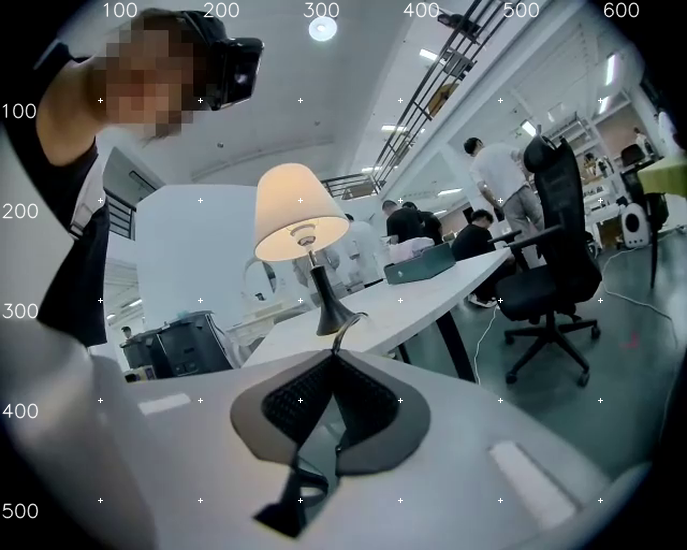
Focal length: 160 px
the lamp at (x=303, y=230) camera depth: 33 centimeters
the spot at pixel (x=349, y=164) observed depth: 559 centimeters
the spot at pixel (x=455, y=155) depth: 200 centimeters
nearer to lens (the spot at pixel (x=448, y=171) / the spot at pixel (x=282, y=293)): the spot at pixel (x=282, y=293)
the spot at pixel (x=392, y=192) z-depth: 391 centimeters
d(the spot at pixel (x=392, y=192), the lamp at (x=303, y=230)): 433 centimeters
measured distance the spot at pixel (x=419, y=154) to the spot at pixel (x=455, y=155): 80 centimeters
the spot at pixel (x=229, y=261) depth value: 206 centimeters
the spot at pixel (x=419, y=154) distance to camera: 260 centimeters
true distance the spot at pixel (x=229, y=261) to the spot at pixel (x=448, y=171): 507 centimeters
